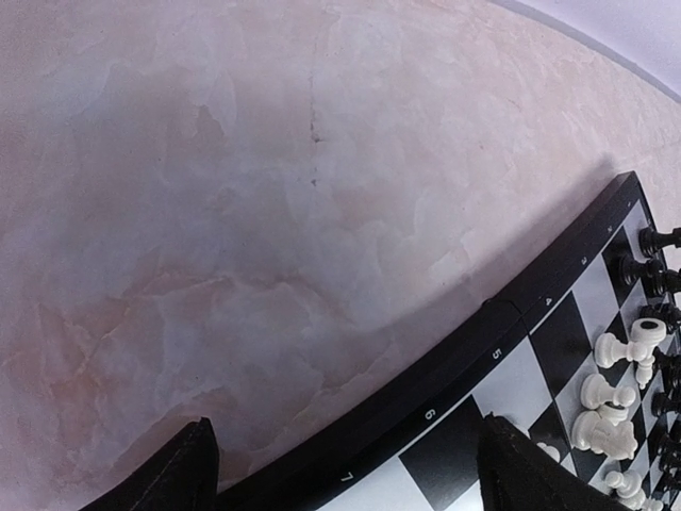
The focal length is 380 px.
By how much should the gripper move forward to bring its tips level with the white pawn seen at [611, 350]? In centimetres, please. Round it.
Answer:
4 centimetres
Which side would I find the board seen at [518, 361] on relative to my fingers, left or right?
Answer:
Right
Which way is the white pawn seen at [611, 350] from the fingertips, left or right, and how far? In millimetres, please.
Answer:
Right 117 millimetres
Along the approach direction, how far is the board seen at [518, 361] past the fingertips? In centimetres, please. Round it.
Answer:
3 centimetres
